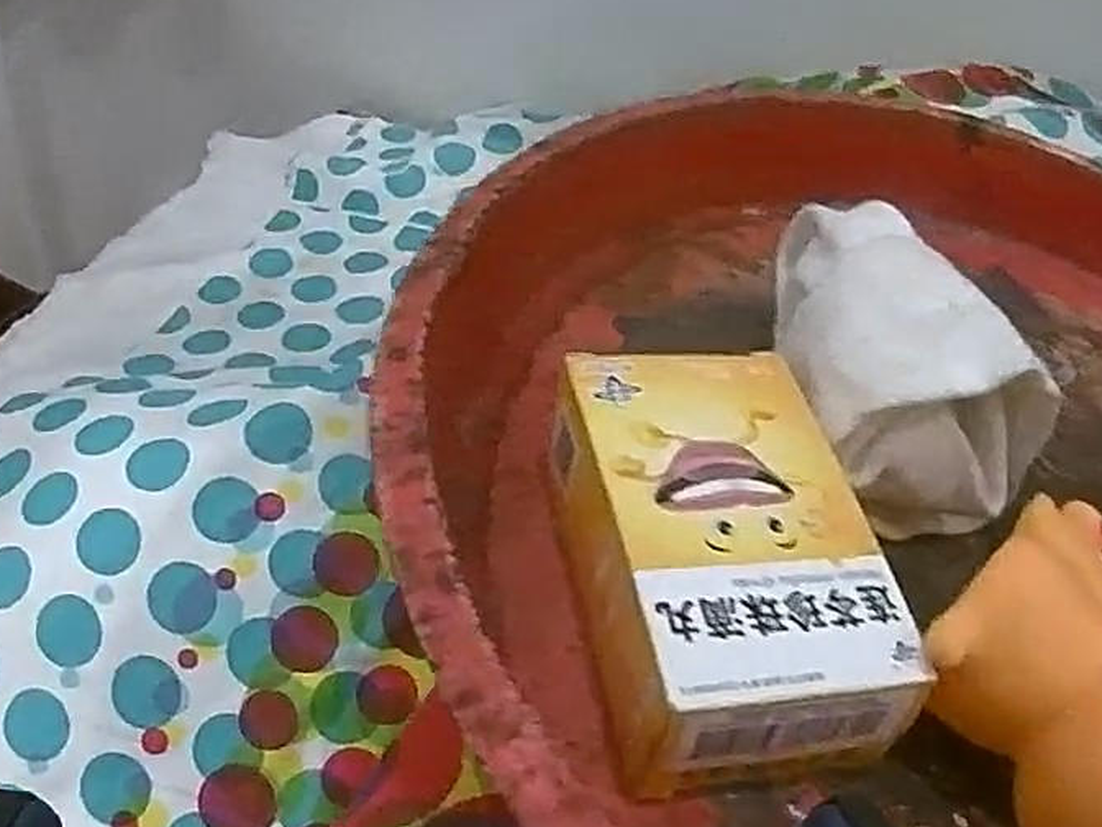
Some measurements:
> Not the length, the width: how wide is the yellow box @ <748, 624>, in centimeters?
Around 5.6 cm across.
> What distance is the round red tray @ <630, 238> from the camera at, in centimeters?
Looks like 28.8 cm.
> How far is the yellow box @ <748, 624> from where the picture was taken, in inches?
Maybe 6.4 in.
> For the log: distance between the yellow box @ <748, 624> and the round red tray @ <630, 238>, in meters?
Around 0.162 m, point to point.
